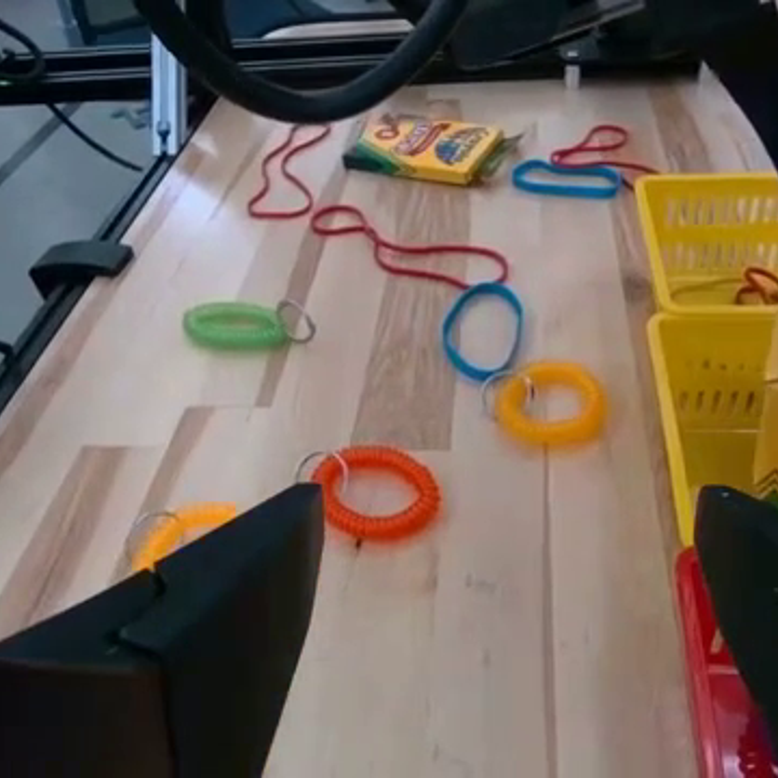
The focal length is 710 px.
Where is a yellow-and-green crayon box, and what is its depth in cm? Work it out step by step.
Location: (407, 148)
Opposite edges: (355, 138), (501, 159)
Size in the image = √((501 - 355)² + (159 - 138)²) = 148 px
True size ≈ 10.8 cm
Depth = focal length × true size / size in the image = 710 × 10.8 / 148 = 51.8 cm
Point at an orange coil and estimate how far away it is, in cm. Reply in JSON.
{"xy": [368, 457], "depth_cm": 31.0}
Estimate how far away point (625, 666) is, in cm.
24.2
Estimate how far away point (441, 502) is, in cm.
29.7
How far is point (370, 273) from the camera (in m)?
0.416
